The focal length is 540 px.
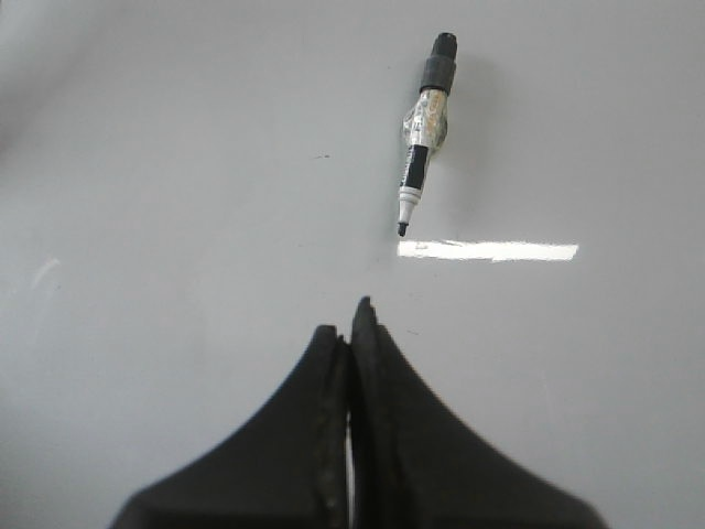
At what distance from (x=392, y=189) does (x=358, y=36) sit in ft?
0.35

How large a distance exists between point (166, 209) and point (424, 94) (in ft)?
0.61

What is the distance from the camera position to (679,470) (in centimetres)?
34.2

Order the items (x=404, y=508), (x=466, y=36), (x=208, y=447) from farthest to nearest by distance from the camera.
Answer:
(x=466, y=36)
(x=208, y=447)
(x=404, y=508)

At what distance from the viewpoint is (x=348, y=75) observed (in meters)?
0.37

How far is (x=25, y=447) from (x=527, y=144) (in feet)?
1.25

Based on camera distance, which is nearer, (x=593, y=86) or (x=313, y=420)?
(x=313, y=420)

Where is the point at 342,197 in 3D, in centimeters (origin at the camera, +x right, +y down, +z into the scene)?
(-0.8, -2.8, 36.1)

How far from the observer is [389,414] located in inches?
3.19

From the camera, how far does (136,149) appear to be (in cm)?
36.4

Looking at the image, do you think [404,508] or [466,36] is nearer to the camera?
[404,508]

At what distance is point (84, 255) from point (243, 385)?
0.14 m

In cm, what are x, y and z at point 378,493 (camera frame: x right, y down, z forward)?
(0.4, 3.6, 7.7)

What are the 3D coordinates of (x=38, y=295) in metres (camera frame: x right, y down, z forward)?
(-0.205, 0.036, 0.355)

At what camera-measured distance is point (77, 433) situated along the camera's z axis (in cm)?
34.7

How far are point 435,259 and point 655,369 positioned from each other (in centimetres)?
15.6

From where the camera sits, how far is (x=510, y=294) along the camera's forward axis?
355 millimetres

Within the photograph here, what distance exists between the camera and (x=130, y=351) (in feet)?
1.15

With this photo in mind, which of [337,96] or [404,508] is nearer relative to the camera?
[404,508]

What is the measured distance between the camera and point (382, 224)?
0.36 meters

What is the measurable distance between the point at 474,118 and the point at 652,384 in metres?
0.21

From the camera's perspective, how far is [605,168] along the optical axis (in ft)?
1.19

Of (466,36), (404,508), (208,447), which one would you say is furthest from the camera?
(466,36)
